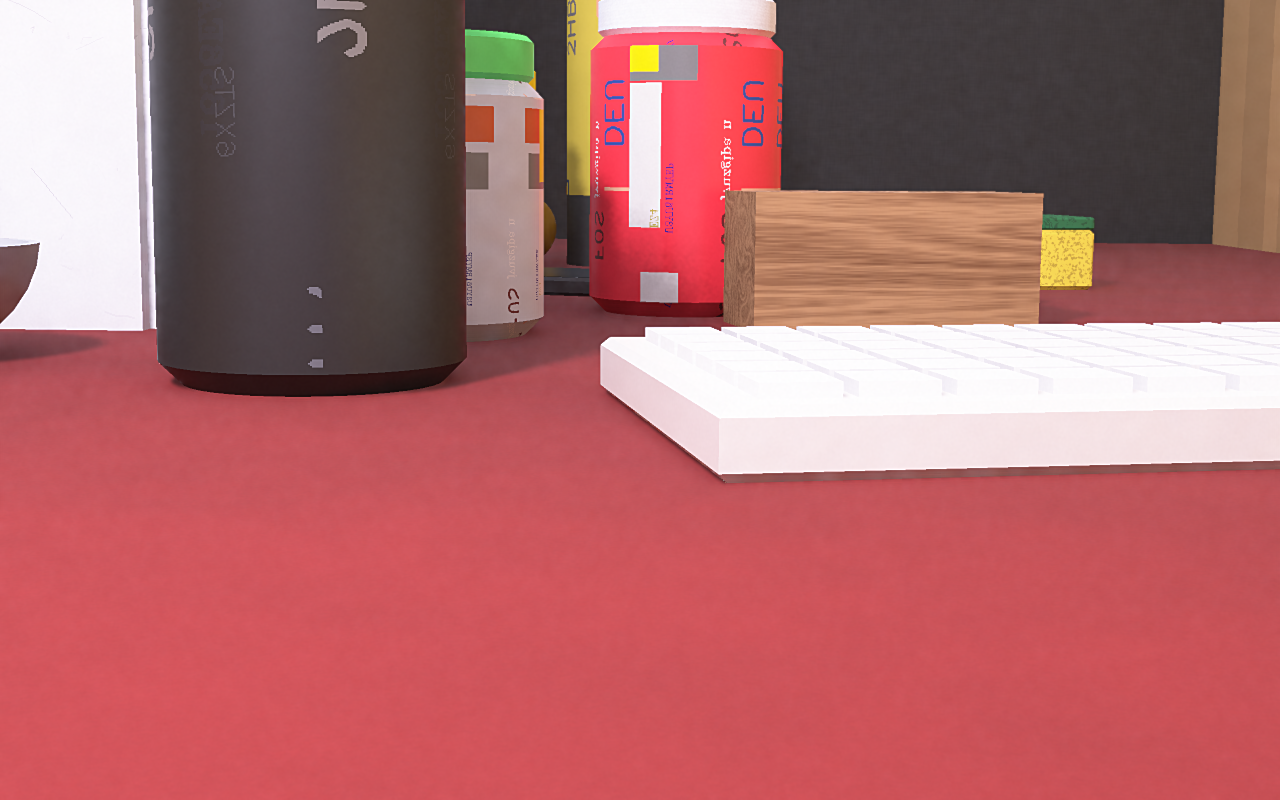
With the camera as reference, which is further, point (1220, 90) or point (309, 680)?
point (1220, 90)

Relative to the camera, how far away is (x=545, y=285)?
76.5 cm

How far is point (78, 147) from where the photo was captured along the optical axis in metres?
0.582

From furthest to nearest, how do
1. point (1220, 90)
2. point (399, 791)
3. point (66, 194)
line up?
point (1220, 90) → point (66, 194) → point (399, 791)

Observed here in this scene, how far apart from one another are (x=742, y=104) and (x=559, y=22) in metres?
0.735

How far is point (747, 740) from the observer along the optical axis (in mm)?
172

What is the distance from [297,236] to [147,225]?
0.200m

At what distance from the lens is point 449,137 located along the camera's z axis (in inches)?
17.12

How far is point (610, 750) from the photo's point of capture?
0.553ft

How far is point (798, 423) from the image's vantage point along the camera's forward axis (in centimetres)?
31.1

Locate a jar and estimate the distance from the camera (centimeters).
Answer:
[677,146], 64.4 centimeters

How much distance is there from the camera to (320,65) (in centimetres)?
40.8

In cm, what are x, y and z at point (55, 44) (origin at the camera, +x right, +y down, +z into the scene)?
(-19.3, -11.7, 57.8)

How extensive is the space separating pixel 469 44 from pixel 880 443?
0.276m

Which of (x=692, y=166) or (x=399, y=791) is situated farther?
(x=692, y=166)

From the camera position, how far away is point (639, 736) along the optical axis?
0.173m

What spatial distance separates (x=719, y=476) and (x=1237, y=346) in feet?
0.476

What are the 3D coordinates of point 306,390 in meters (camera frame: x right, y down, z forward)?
(-0.080, -0.002, 0.422)
